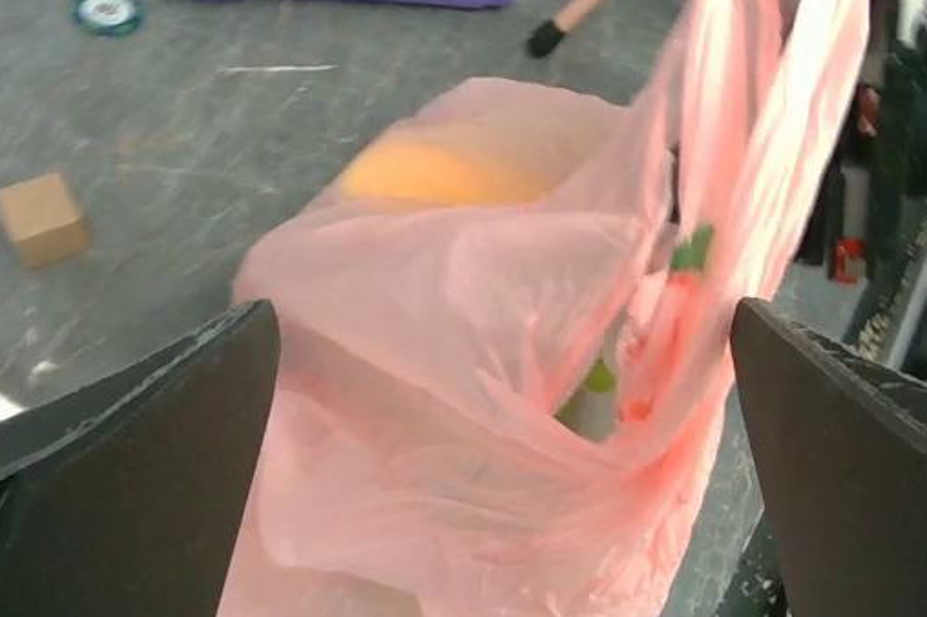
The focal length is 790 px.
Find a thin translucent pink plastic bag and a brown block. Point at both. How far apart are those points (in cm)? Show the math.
Thin translucent pink plastic bag: pixel (460, 532), depth ≈ 19.1 cm
Brown block: pixel (37, 209), depth ≈ 37.4 cm
Gap in the image plane ≈ 22.9 cm
Depth gap = 37.4 - 19.1 = 18.3 cm
Distance = √(gap in the image plane² + depth gap²) = √(22.9² + 18.3²) = 29.3 cm
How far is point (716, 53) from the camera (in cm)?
15.3
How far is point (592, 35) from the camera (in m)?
0.596
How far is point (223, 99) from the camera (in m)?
0.469
